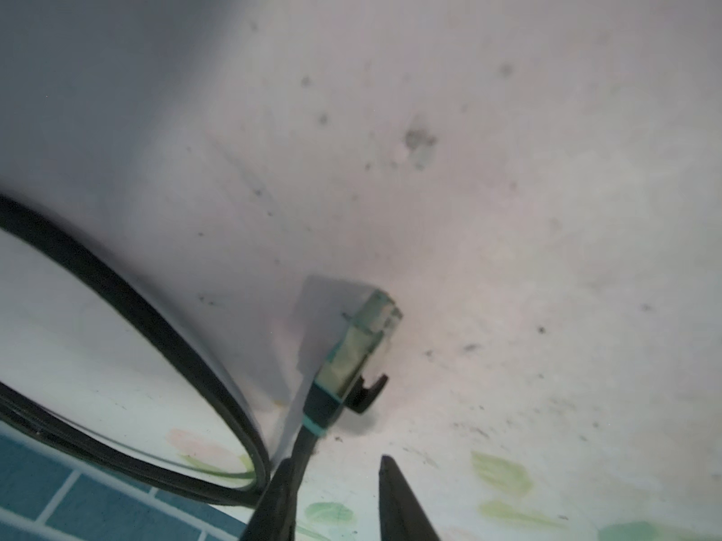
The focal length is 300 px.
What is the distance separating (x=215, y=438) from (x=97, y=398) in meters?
0.062

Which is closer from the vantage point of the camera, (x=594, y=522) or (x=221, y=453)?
(x=594, y=522)

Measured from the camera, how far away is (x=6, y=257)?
3.18 inches

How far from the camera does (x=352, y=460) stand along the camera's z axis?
0.121 m

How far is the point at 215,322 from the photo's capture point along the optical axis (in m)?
0.082

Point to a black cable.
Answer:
(304, 440)

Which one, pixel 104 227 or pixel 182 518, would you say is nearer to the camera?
pixel 104 227

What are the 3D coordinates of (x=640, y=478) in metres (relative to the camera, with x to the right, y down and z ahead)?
(0.079, 0.055, 0.089)

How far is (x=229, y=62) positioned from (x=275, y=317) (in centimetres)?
5.1

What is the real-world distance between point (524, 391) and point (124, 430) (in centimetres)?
20.2

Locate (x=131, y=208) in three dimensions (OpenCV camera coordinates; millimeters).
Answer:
(-51, -13, 63)

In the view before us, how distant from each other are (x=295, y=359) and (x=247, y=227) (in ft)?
0.135

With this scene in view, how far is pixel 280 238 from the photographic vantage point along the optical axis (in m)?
0.062

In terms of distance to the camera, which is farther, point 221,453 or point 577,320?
point 221,453

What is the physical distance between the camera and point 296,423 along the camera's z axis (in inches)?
4.30

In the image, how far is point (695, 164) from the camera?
45 millimetres

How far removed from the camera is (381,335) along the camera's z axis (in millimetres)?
67

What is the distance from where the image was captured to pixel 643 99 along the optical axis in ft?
0.137
